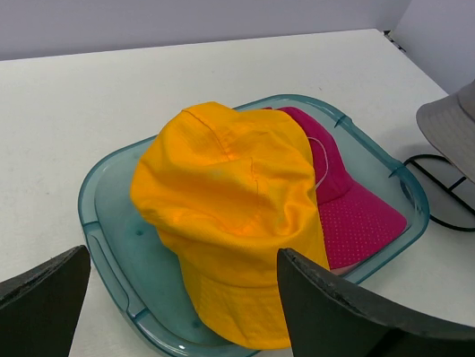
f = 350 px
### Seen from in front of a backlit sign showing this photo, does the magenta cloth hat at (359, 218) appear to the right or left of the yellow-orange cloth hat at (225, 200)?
Right

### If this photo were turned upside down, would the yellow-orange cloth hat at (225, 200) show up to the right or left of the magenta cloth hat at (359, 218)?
Right

